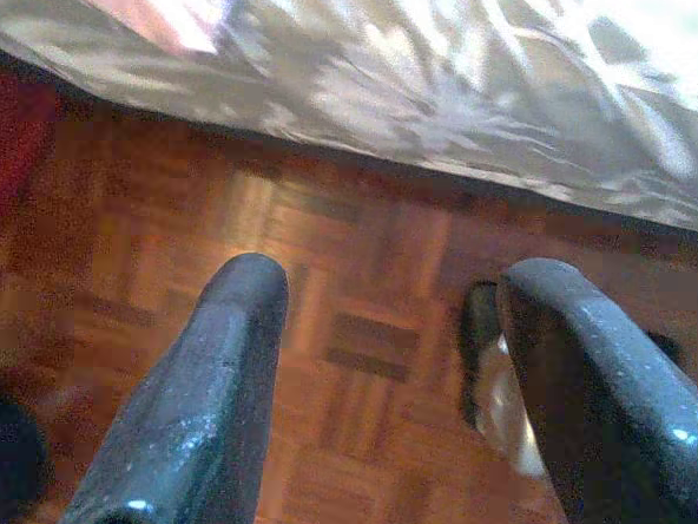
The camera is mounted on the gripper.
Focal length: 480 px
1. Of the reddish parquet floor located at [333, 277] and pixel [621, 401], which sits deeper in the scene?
Farther: the reddish parquet floor located at [333, 277]
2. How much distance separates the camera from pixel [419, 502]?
It's roughly 695 mm from the lens.
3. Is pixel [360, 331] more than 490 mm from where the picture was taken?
Yes.
